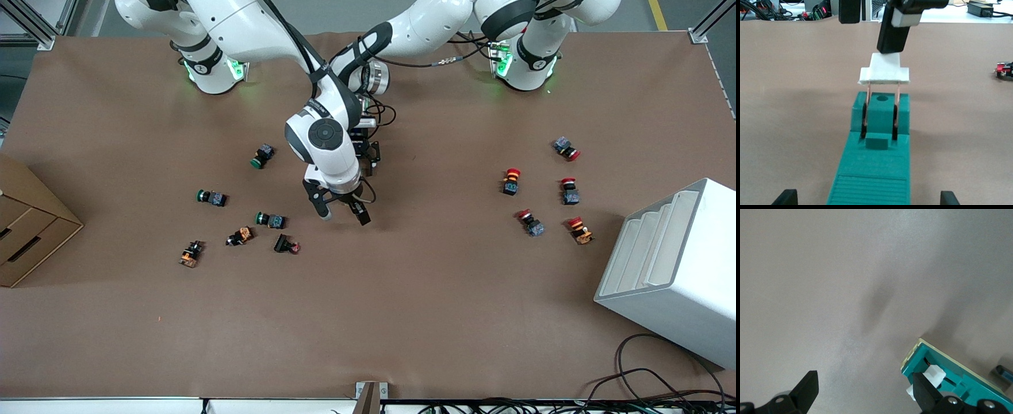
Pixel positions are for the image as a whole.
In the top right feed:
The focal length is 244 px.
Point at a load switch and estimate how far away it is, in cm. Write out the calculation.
Position in the image: (871, 172)
Edges: (837, 170), (909, 175)
Size in pixels = sqrt((909 - 837)^2 + (175 - 170)^2) = 72 px
Physical size ≈ 4.2 cm
Distance = focal length * physical size / size in pixels = 244 * 4.2 / 72 = 14.2 cm
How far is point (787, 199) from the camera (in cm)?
13.7
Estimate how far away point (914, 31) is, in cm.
57.8
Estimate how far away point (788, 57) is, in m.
0.408
